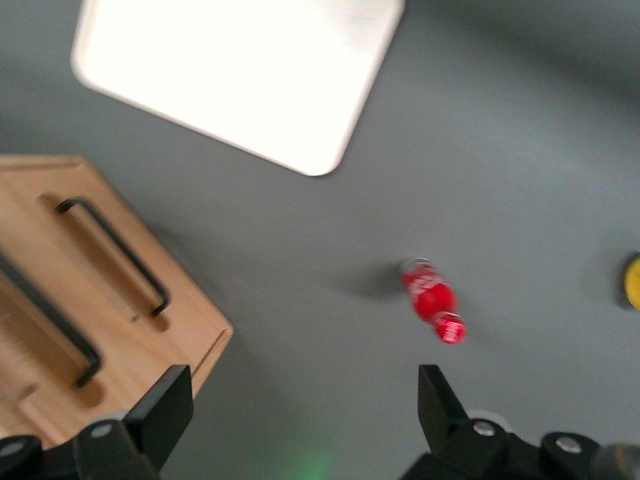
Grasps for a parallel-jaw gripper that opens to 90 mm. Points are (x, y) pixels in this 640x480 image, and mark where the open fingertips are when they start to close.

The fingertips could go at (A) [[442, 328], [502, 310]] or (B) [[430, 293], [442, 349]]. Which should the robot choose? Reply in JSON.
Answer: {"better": "B", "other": "finger_hits_object"}

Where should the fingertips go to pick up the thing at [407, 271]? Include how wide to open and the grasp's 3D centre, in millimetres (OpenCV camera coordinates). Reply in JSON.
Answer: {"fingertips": [[416, 323], [469, 309]], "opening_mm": 59, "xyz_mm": [129, 84, 421]}

